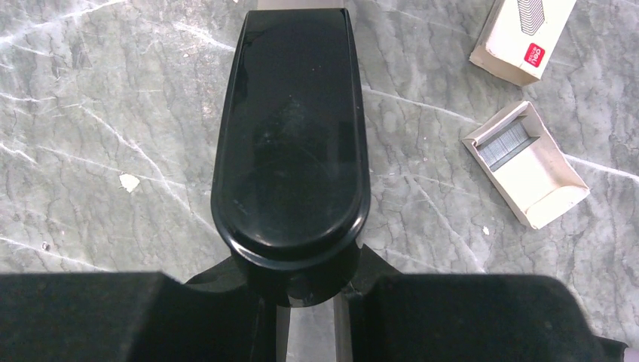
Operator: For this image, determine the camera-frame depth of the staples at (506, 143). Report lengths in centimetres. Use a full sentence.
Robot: From where the picture was taken, the staples at (506, 143) is about 15.8 centimetres away.
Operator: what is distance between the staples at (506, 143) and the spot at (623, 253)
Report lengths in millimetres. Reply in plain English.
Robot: Straight-line distance, the staples at (506, 143) to the spot at (623, 253): 86 millimetres.
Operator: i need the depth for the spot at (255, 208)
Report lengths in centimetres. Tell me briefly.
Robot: The spot at (255, 208) sits 6.2 centimetres from the camera.
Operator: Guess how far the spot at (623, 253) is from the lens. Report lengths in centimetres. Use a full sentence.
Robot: The camera sees the spot at (623, 253) at a depth of 16.6 centimetres.
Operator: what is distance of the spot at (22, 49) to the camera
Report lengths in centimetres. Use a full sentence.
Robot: Measured from the camera, the spot at (22, 49) is 15.9 centimetres away.
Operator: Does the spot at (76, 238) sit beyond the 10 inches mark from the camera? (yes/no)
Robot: No.
